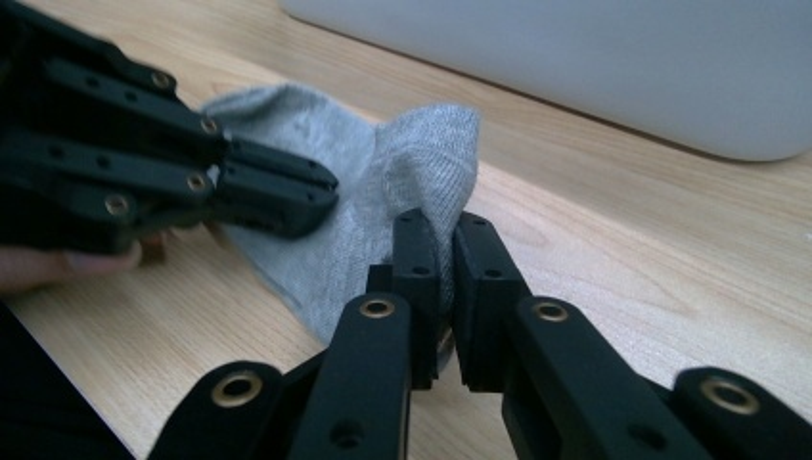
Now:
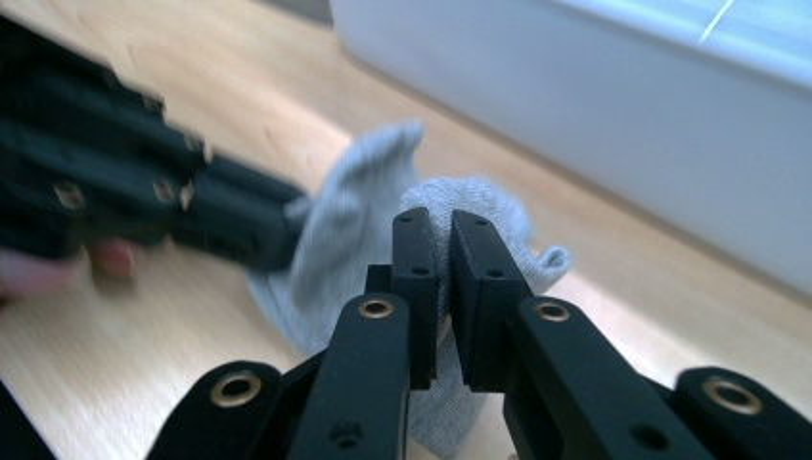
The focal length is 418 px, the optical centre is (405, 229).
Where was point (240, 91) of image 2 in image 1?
[192, 56]
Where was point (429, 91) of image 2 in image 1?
[353, 26]
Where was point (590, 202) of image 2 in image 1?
[501, 97]
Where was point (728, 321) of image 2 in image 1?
[623, 177]
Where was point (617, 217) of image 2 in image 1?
[525, 107]
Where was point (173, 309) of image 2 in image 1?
hidden
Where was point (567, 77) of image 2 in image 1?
out of view
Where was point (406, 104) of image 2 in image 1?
[337, 43]
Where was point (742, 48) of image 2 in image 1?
out of view
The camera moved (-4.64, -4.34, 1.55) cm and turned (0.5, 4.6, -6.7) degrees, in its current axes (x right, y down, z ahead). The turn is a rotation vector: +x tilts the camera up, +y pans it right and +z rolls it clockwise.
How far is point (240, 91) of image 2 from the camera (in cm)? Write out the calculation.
Same point in image 1: (192, 56)
Lens distortion: small
Corrected for the turn = (192, 56) rotated by (-0.5, -4.6, 6.7) degrees = (172, 26)
Shift in x = 172 - 240 = -68 px
Pixels from centre = 172 - 405 = -233 px
Depth = (focal length * move right - pixels from centre * move ahead) / shift = (418 * (-4.64) - (-233) * 1.55) / (-68) = (-1939.52 - (-361.15)) / (-68) = -1578.37 / (-68) = 23.2 cm
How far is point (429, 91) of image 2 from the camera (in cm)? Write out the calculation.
Same point in image 1: (353, 26)
Lens distortion: small
Corrected for the turn = (353, 26) rotated by (-0.5, -4.6, 6.7) degrees = (343, 22)
Shift in x = 343 - 429 = -86 px
Pixels from centre = 343 - 405 = -62 px
Depth = (focal length * move right - pixels from centre * move ahead) / shift = (418 * (-4.64) - (-62) * 1.55) / (-86) = (-1939.52 - (-96.1)) / (-86) = -1843.42 / (-86) = 21.4 cm
